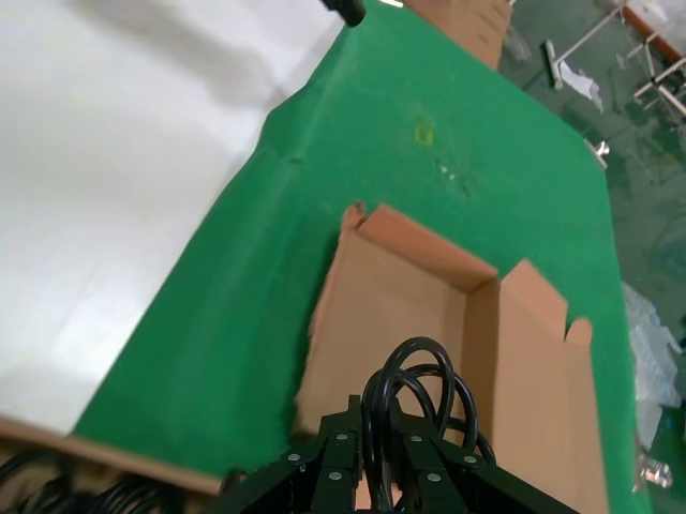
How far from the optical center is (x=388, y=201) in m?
0.55

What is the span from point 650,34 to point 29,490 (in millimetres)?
5873

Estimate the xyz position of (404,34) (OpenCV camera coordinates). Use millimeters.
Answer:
(105, -399, 740)

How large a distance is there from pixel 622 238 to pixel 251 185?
283.1cm

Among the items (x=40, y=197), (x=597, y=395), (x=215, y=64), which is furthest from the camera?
(x=597, y=395)

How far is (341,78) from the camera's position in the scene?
1.858 ft

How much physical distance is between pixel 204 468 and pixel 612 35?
5377 millimetres

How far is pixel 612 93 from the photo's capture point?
357.6cm

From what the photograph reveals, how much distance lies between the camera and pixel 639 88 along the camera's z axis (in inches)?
155.61

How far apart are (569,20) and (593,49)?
0.34 meters

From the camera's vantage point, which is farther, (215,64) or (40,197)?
(215,64)

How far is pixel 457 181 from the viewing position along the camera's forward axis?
636 millimetres

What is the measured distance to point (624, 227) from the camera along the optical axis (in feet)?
8.78

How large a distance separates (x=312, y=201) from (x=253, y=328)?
17.0 centimetres

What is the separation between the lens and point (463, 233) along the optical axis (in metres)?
0.59

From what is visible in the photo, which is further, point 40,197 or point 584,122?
point 584,122

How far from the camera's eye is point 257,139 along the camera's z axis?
0.50 m

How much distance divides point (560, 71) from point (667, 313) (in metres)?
1.89

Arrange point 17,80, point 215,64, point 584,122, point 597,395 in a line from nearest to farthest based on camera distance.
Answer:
point 17,80
point 215,64
point 597,395
point 584,122

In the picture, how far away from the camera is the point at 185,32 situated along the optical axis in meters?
0.51

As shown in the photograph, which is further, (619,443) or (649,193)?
(649,193)

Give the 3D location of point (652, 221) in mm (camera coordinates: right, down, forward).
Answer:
(2158, -271, 2921)

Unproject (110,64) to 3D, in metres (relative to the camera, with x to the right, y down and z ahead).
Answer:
(-0.251, -0.209, 0.444)
